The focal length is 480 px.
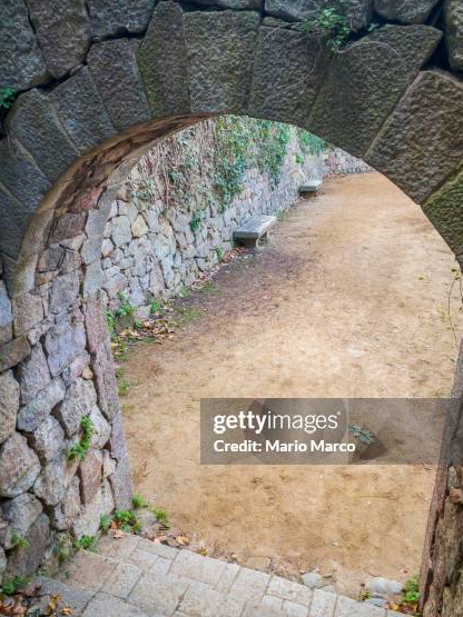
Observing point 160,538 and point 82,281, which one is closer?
point 82,281

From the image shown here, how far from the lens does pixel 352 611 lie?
8.67 ft

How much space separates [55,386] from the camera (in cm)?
257

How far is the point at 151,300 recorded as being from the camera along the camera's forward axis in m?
6.63

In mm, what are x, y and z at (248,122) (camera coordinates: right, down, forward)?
(352, -3824, 9960)

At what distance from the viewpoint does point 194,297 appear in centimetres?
736

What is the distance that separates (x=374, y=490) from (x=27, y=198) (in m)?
3.23

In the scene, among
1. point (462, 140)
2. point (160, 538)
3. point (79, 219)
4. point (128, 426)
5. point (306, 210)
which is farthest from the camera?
point (306, 210)

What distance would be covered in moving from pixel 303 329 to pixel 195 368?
164 cm

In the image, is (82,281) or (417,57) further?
(82,281)

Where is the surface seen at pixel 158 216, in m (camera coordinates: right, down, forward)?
(-1.03, -1.31, 6.80)

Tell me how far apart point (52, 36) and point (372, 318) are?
5.59 m

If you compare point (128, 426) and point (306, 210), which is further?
point (306, 210)

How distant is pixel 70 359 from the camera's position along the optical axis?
2.71 metres

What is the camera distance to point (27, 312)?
2.30 m

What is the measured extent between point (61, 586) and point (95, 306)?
5.10 ft

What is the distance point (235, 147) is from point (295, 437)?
652 centimetres

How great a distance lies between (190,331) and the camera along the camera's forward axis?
632 cm

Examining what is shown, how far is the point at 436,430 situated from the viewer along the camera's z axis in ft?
14.3

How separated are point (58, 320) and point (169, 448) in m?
2.08

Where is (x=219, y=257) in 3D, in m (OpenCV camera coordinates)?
(-0.21, -0.93, 8.73)

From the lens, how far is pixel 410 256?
873 centimetres

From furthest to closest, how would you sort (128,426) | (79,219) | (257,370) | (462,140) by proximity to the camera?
(257,370)
(128,426)
(79,219)
(462,140)
